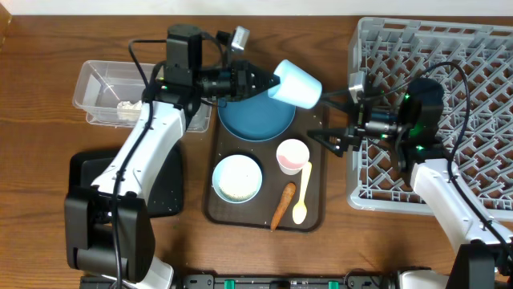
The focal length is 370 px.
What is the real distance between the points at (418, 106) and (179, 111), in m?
0.381
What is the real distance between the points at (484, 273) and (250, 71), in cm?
47.1
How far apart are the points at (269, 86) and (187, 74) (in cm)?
16.9
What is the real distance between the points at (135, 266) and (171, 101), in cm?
24.8
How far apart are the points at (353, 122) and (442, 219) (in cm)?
21.4
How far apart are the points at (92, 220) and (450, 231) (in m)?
0.485
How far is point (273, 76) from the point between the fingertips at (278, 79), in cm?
1.4
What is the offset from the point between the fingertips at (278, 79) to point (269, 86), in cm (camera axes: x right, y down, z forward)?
-1.8, 1.6, -1.3
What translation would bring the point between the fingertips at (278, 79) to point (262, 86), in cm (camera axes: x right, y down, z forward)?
-3.2, 1.7, -2.1
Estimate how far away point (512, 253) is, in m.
0.444
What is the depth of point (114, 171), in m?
0.469
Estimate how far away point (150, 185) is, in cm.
50.6
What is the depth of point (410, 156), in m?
0.596
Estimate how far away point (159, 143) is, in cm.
51.7
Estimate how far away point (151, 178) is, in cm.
50.5
